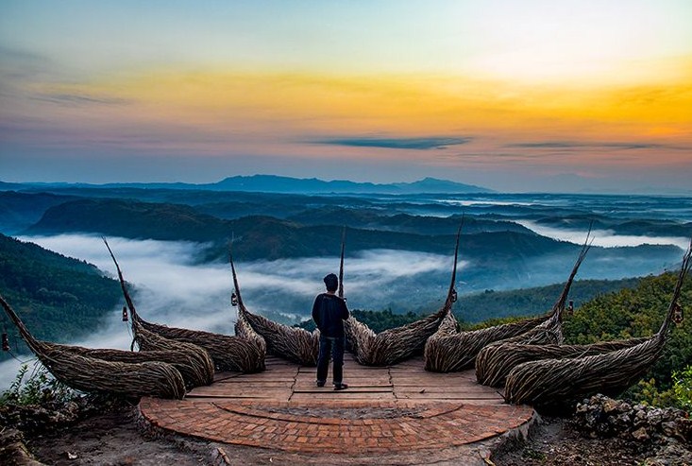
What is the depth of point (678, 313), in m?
6.441
